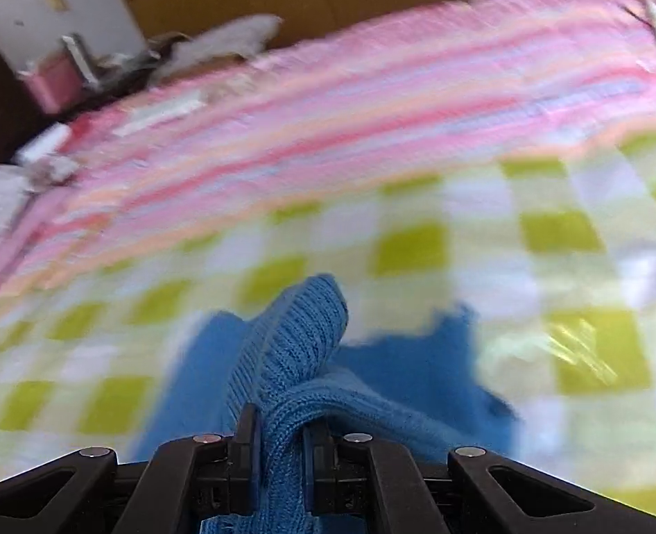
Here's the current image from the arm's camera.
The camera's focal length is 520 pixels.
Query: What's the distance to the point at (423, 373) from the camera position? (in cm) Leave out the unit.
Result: 26.3
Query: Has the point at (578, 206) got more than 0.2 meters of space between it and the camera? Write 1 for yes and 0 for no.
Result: 1
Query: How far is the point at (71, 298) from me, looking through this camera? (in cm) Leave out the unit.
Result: 53.4
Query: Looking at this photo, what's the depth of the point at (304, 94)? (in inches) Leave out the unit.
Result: 30.9
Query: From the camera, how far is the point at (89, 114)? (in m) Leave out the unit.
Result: 1.289
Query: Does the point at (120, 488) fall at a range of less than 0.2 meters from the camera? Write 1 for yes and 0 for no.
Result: 1
